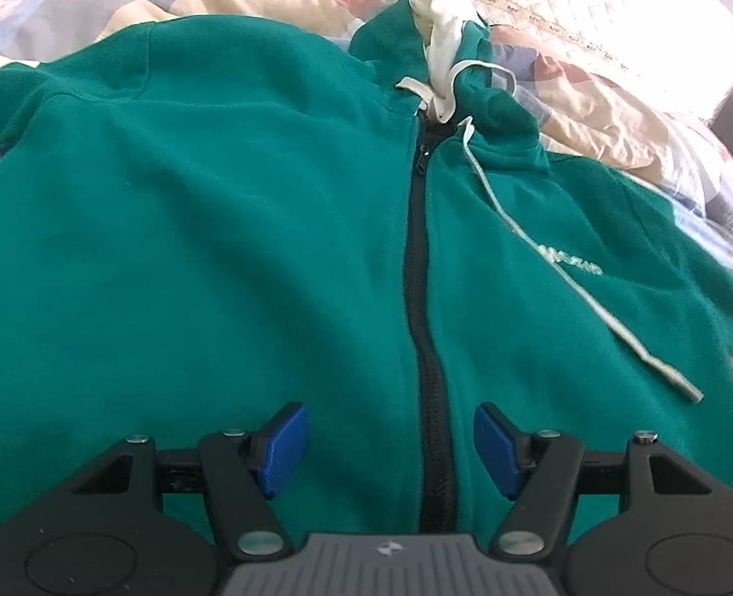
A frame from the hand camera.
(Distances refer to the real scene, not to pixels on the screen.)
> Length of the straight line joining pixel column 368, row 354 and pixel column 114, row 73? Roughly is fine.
about 35 cm
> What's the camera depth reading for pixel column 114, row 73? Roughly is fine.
about 32 cm
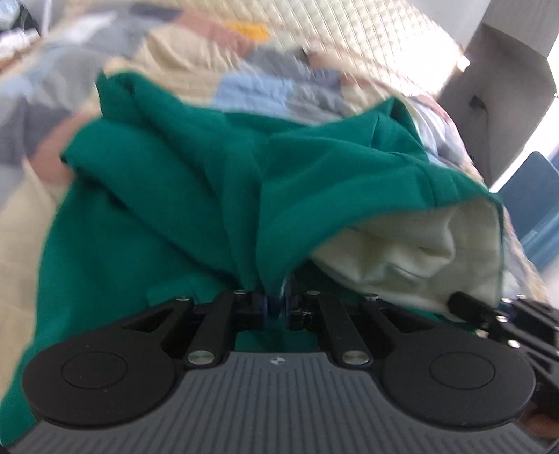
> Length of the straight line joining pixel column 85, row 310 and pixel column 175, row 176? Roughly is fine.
about 14 cm
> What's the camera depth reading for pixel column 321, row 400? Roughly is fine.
about 5 cm
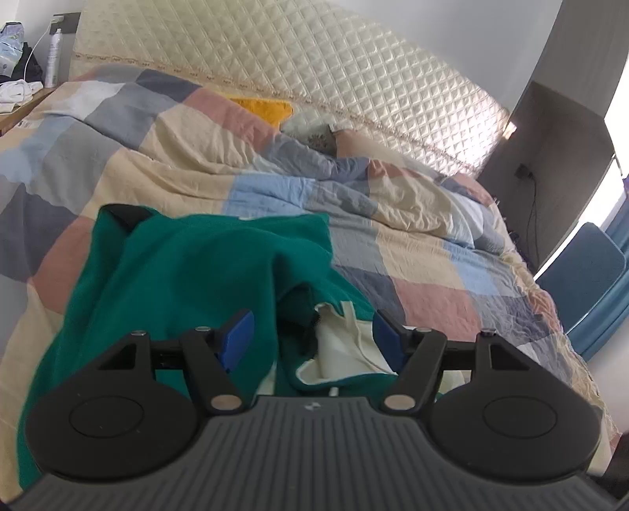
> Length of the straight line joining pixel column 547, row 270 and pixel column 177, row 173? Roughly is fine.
about 169 cm
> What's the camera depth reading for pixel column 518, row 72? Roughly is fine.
about 103 cm
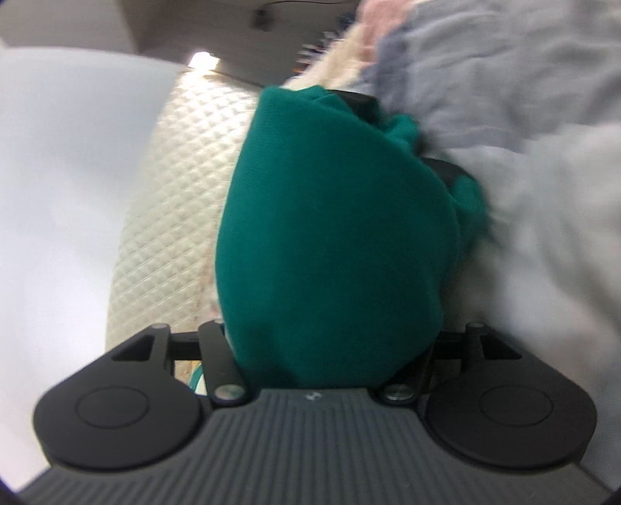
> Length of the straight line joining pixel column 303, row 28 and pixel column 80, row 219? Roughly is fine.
about 126 cm
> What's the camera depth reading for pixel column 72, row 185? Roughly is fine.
about 89 cm
